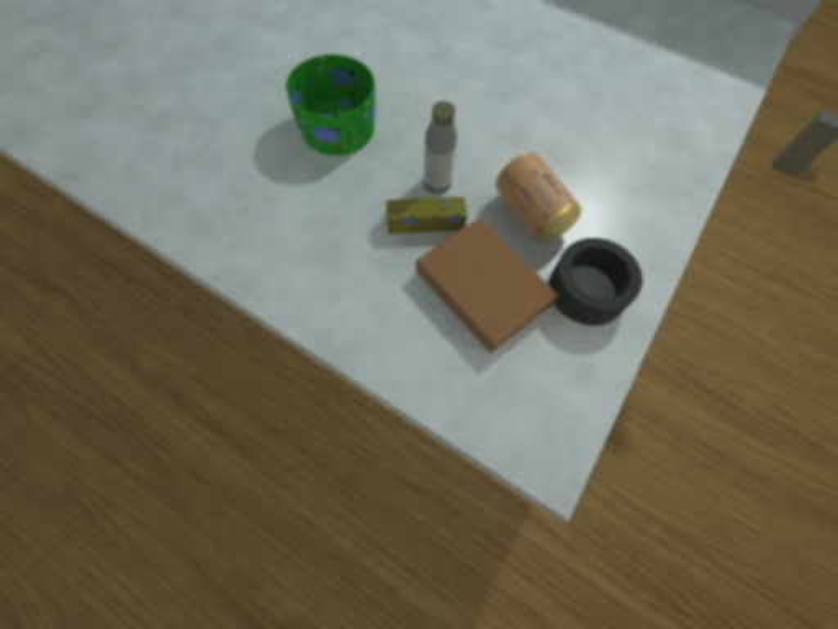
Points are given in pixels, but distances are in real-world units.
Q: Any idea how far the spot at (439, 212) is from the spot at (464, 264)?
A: Around 9 cm
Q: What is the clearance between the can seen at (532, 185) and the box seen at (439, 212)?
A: Around 5 cm
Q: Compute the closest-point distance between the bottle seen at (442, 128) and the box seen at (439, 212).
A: Around 3 cm
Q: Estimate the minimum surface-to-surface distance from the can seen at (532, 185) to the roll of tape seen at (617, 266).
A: Around 3 cm
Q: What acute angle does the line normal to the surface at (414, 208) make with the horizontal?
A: Around 89°
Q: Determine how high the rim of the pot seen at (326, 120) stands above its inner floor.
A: Around 7 cm
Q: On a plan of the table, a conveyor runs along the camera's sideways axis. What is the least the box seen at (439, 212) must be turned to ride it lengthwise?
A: Around 4°
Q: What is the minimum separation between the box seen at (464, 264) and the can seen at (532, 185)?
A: Around 4 cm
